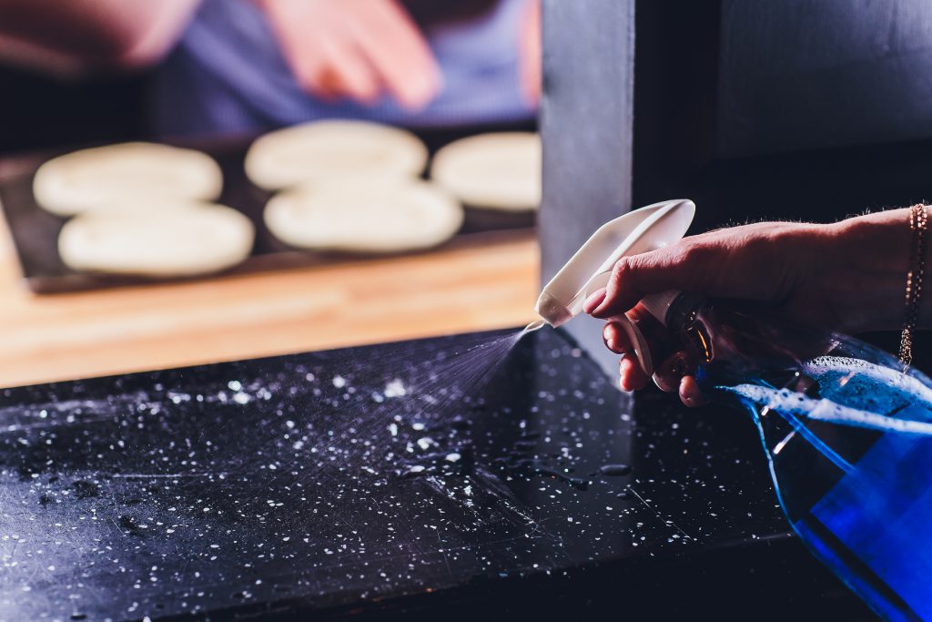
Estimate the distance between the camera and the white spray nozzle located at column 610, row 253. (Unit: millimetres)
594mm
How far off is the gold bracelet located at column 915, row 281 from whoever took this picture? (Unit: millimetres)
583mm
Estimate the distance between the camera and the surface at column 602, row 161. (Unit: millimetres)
700mm
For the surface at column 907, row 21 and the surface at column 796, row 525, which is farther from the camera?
the surface at column 907, row 21
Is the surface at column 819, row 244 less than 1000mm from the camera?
yep
